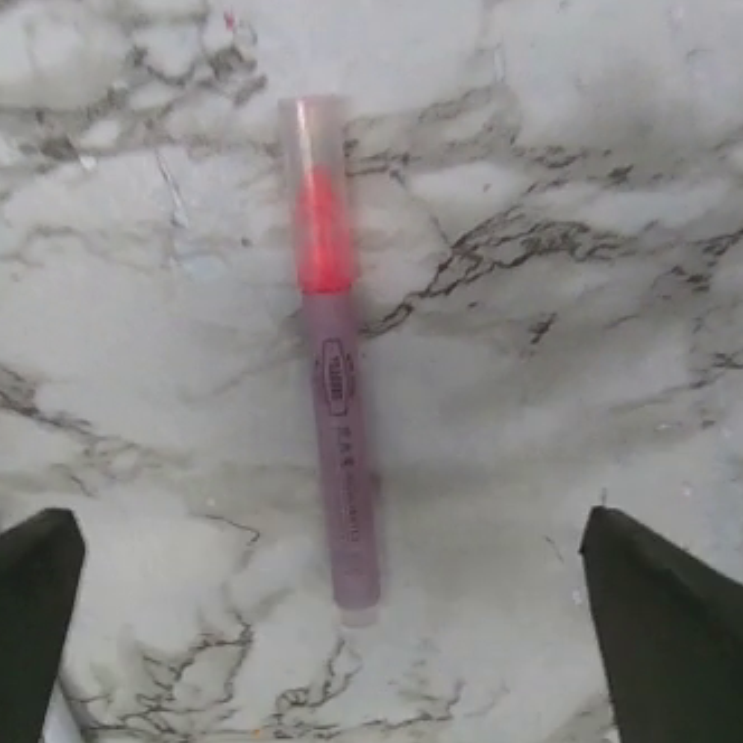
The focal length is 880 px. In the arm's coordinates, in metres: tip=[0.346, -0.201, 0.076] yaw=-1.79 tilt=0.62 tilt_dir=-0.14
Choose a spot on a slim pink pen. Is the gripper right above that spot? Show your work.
Slim pink pen: at (309, 117)
Spot straight below the gripper: (358, 436)
Gap right in the image ≈ -0.010 m
Gap up in the image ≈ 0.071 m
Image right, in the arm's axes = (cos(yaw), sin(yaw)) = (cos(-1.79), sin(-1.79)) = (-0.217, -0.976)
Image up, in the arm's axes = (-sin(yaw), cos(yaw)) = (0.976, -0.217)
Move = gap right · image right + gap up · image up = -0.010 · (-0.217, -0.976) + 0.071 · (0.976, -0.217) = (0.071, -0.006) m
Goal = tip + move = (0.346, -0.201) + (0.071, -0.006) = (0.417, -0.207) m
Length of the move = √(0.071² + (-0.006)²) = 0.071 m
Lined up (within 0.02 m)? 0.071 ≥ 0.02, so no
